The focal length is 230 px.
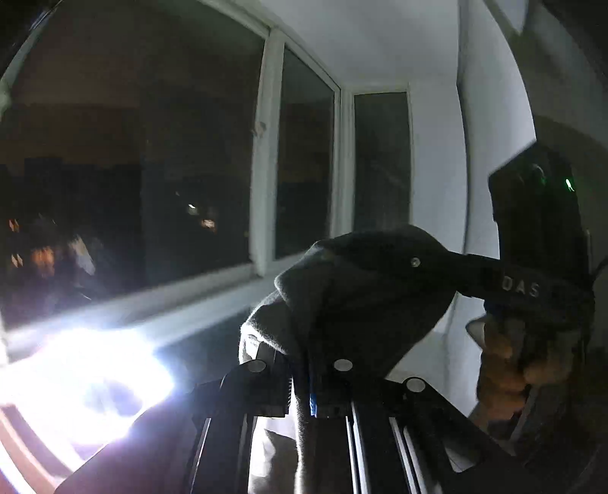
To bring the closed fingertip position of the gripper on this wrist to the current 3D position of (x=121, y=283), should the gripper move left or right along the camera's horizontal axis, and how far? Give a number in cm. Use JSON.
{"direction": "left", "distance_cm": 38.6}

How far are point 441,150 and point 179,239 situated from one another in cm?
139.4

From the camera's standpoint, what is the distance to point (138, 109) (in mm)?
347

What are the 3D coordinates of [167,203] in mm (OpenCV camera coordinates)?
(-313, -128, 477)

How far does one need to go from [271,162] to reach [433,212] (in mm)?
983

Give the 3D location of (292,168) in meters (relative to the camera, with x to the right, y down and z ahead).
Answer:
(-0.031, -0.343, 0.855)

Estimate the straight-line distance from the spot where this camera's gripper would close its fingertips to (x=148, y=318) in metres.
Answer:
0.448

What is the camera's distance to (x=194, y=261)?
0.575 m

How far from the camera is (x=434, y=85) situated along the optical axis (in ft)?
3.236

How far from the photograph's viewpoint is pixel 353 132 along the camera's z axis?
125.8cm

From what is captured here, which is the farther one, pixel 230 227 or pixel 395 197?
pixel 395 197

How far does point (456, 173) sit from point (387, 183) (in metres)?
0.444

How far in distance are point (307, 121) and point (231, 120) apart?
430 mm

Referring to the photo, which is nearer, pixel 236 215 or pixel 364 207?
pixel 236 215

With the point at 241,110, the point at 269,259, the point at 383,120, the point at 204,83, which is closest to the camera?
the point at 204,83

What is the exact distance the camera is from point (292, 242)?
35.96 inches

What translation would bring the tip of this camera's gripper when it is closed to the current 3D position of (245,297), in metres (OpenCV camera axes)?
(-0.164, 0.083, 0.554)

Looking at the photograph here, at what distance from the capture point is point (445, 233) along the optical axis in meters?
1.173

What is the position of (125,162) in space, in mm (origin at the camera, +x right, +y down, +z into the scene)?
(-369, -203, 363)

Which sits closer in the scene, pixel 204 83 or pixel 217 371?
pixel 204 83

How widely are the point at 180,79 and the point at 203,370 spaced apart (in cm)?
83.5

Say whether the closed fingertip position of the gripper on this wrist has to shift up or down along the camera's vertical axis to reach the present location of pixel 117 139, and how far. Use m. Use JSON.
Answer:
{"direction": "up", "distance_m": 0.284}

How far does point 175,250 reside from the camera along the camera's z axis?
0.520 metres

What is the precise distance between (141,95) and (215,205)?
1.203ft

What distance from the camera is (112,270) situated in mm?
375

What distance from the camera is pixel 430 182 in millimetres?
1167

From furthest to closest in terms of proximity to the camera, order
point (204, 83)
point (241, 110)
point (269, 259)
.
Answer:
1. point (269, 259)
2. point (241, 110)
3. point (204, 83)
